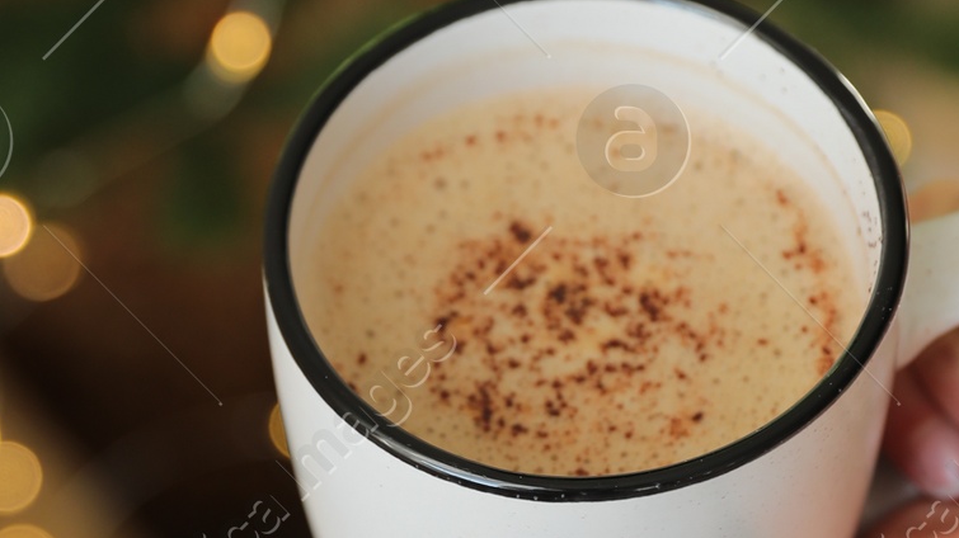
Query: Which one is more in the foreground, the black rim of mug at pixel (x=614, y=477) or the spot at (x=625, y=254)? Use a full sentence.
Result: Between the black rim of mug at pixel (x=614, y=477) and the spot at (x=625, y=254), the one more in the foreground is the black rim of mug at pixel (x=614, y=477).
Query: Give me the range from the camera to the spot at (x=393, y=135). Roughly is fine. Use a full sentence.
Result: The camera's distance to the spot at (x=393, y=135) comes out to 38 centimeters.
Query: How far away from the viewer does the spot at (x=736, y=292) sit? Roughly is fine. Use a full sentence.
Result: In this image, the depth of the spot at (x=736, y=292) is roughly 37 centimeters.
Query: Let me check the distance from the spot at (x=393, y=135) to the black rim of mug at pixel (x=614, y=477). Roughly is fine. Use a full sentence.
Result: The distance of the spot at (x=393, y=135) from the black rim of mug at pixel (x=614, y=477) is about 8 centimeters.
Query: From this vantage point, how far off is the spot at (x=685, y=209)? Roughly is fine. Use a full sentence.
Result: The camera is separated from the spot at (x=685, y=209) by 38 centimeters.
